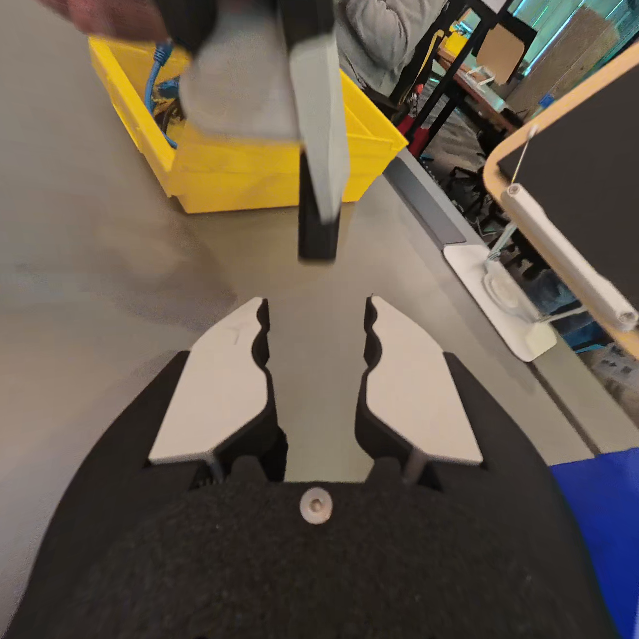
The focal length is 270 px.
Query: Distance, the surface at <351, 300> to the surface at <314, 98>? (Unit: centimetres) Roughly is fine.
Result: About 23 cm.
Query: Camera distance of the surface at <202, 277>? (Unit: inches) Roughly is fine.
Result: About 10 in.
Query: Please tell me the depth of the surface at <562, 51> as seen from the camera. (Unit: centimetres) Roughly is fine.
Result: About 379 cm.
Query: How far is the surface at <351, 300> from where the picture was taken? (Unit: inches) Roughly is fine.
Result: About 12 in.
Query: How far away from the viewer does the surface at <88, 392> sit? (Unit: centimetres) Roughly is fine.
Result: About 17 cm.
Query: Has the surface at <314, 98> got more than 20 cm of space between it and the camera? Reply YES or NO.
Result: NO.
